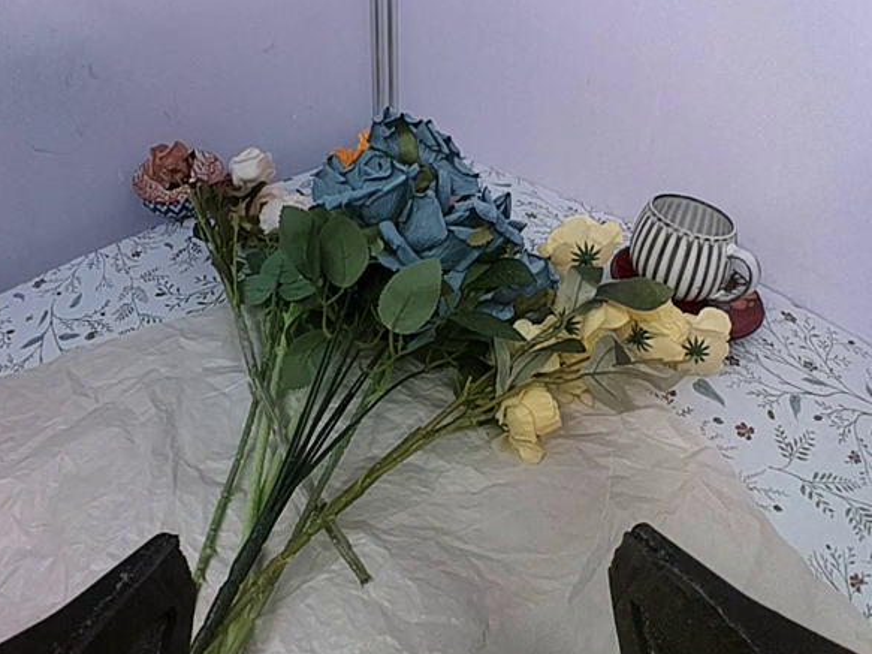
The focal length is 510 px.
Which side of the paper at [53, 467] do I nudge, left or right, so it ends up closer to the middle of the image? Left
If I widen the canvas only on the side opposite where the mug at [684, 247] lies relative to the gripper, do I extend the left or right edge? Left
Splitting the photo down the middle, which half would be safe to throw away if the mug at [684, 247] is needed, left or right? Left
